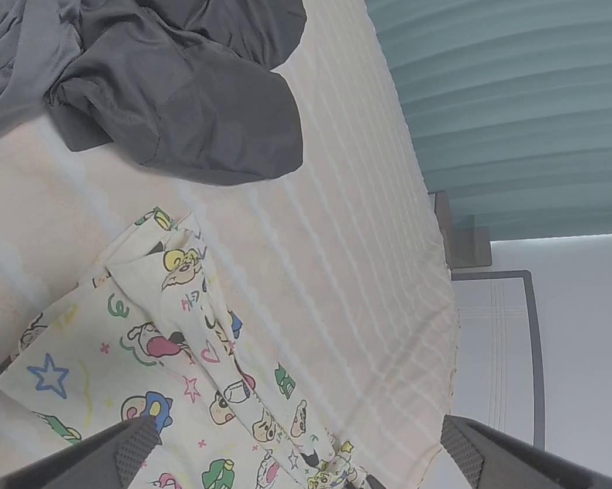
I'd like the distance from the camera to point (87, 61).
approximately 14.9 cm
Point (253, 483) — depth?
approximately 27.8 cm
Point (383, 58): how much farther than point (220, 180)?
approximately 72.0 cm
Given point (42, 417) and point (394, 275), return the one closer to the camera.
point (42, 417)
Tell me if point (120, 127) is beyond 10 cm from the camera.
yes
